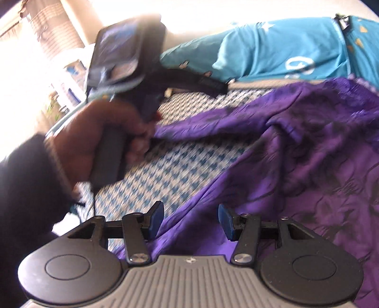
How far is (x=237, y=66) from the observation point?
1.441 feet

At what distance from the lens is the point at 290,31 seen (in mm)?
275

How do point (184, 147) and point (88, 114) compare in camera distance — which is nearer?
point (88, 114)

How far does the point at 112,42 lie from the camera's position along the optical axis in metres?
0.13

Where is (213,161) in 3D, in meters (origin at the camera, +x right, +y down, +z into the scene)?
(0.036, -0.004, 0.278)

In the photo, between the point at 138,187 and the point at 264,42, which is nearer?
the point at 138,187

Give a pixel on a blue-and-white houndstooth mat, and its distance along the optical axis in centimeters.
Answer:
[180, 166], 30.1 centimeters

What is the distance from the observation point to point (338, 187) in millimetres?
144

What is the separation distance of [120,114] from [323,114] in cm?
27.5

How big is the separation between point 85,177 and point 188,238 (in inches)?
4.87

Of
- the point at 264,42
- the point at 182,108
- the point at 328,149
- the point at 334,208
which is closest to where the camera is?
the point at 334,208

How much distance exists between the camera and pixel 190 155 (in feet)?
1.02

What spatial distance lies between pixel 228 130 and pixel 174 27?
62.6cm

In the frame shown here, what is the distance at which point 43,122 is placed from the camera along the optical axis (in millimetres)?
1682

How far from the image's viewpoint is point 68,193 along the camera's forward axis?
0.455ft

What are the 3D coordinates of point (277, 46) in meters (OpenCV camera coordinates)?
(0.214, -0.289, 0.323)

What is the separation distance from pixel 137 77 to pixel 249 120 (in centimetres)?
16.2

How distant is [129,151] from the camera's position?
0.17 meters
